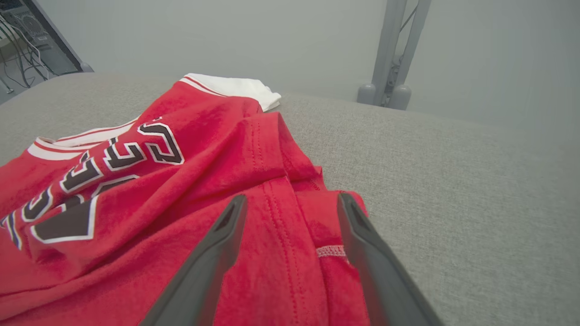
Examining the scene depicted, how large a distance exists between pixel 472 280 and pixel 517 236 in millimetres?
55

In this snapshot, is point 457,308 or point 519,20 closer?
point 457,308

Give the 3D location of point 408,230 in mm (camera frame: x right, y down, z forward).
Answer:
(85, 35, 157)

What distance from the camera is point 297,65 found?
53.2cm

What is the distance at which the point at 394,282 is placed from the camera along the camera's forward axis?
6.3 cm

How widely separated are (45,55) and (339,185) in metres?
1.92

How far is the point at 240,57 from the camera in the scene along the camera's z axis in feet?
1.85

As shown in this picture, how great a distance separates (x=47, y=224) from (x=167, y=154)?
84 millimetres

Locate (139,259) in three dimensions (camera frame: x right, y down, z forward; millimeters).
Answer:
(-88, 46, 131)

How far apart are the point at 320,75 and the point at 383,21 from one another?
165 mm

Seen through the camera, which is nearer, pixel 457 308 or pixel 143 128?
pixel 457 308

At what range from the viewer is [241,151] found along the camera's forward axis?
0.14m

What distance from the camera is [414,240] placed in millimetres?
152

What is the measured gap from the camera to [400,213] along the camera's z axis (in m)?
0.17

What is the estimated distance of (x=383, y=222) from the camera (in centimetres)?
16.2

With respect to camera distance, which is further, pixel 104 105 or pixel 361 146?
pixel 104 105

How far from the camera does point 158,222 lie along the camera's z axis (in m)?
0.14
